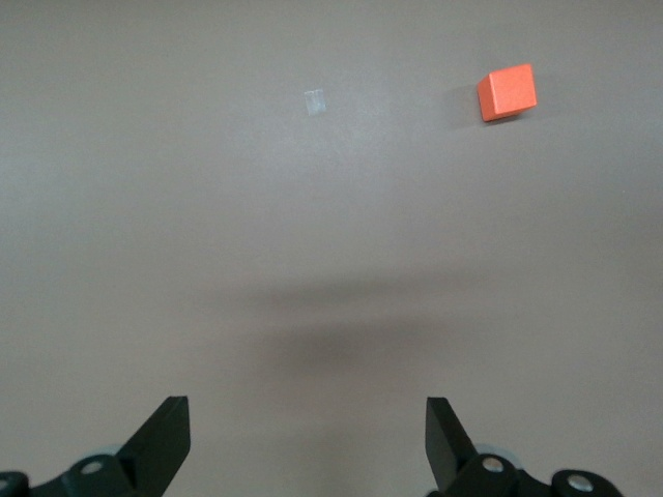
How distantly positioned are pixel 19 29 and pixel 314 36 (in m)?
0.392

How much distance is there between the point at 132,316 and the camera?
575mm

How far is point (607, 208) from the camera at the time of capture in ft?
1.727

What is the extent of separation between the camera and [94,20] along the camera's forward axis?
0.524 meters

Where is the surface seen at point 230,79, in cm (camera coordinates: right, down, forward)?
(-13.7, -22.9, 52.6)

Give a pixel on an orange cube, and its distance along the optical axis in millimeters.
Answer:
[507,91], 471 millimeters

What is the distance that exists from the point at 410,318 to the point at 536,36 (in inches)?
15.66

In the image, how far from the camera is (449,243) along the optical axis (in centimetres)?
54.2

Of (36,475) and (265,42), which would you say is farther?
(36,475)

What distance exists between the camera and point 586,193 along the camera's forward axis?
525 millimetres

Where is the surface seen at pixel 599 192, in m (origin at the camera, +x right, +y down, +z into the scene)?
(0.348, -0.080, 0.524)

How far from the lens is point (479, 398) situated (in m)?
0.568

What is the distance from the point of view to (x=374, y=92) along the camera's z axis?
52.1cm

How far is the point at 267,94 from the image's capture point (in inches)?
20.74

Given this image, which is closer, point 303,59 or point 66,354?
point 303,59

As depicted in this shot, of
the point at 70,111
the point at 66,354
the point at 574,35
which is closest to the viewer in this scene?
the point at 574,35

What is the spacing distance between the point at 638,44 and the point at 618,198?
0.191 metres

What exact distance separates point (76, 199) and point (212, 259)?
209 millimetres
